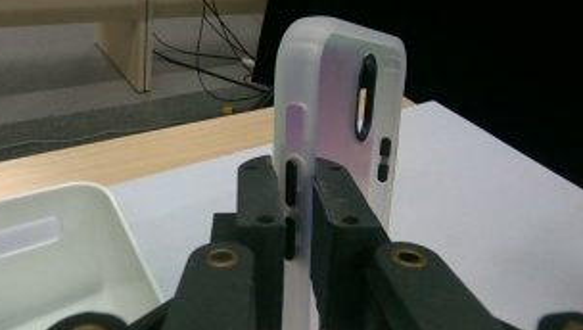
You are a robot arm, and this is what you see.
(1) Tell me how far it is between the case near <338, 114> and the point at <378, 292>.
Solution: 7.5 cm
(2) Which is more close to camera, the point at <466, 271> or the case near <338, 114>?
Solution: the case near <338, 114>
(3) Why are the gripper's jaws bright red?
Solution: The gripper's jaws are not red; they are black.
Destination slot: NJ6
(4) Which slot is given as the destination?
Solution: The destination slot is NJ6.
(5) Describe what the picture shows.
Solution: A black gripper holds a translucent phone case upright above a table with a white surface, with a pale open container to the left and cables on the floor behind.
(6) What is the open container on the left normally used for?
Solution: Holding or storing items
